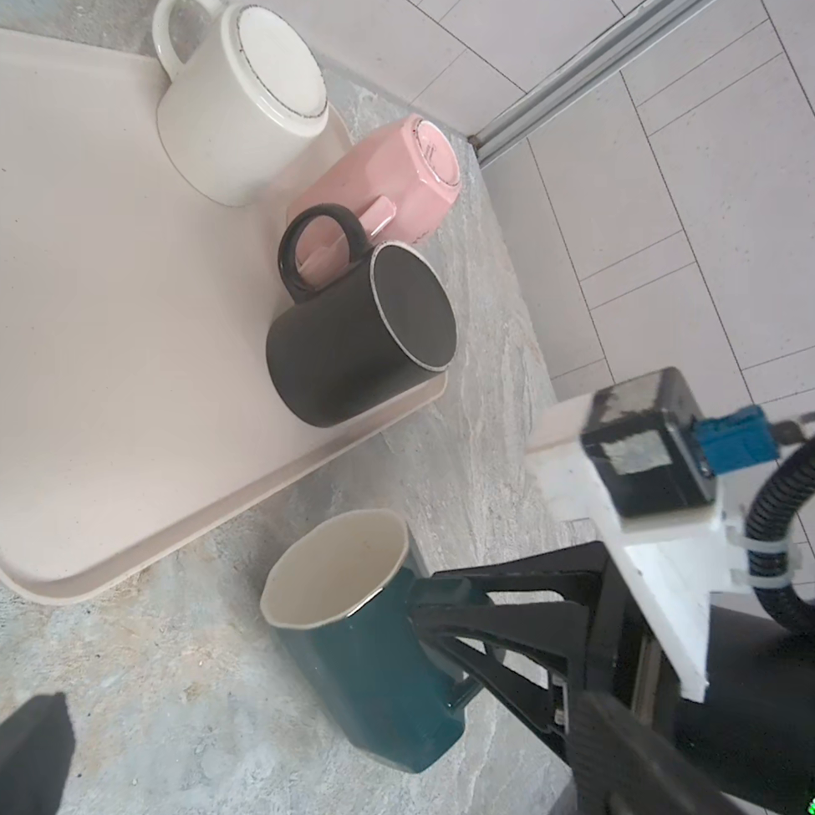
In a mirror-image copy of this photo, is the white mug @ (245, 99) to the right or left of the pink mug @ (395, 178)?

right

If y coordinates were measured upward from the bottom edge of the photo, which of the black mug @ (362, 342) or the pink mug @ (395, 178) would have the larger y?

the pink mug

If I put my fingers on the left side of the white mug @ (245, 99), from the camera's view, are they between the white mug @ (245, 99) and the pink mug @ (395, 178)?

no

